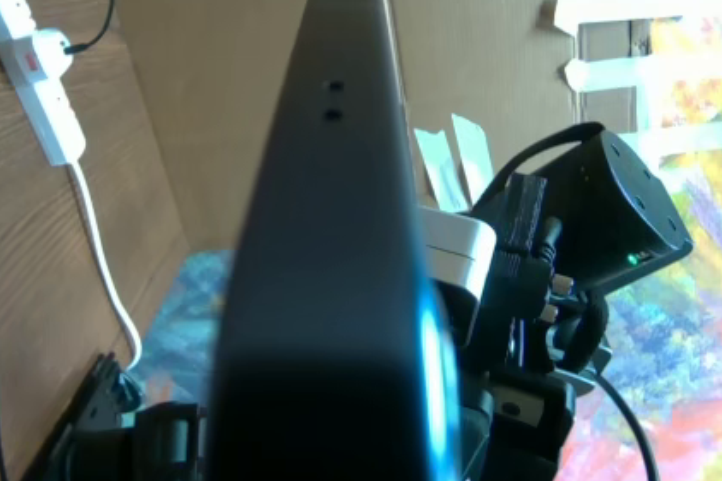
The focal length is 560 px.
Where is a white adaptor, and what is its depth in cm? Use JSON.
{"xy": [36, 62], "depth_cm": 58.1}
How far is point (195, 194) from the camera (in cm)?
104.4
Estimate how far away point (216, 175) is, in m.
1.030
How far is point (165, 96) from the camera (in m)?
0.978
